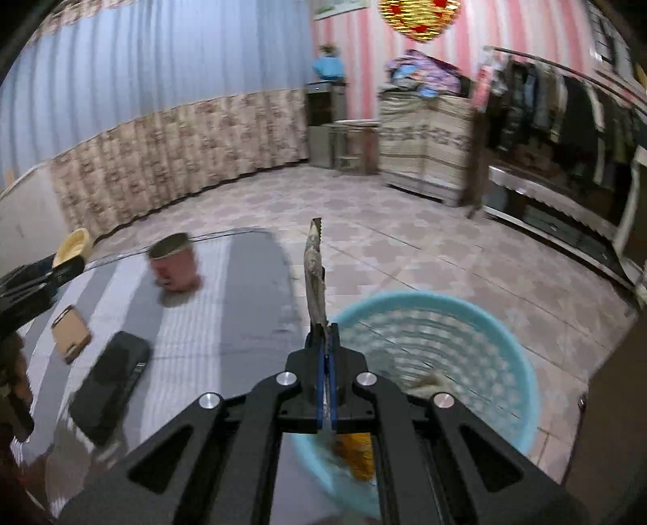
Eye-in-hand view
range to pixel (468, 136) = 138.9 cm
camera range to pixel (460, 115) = 131.8 cm
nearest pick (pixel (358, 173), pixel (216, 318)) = pixel (216, 318)
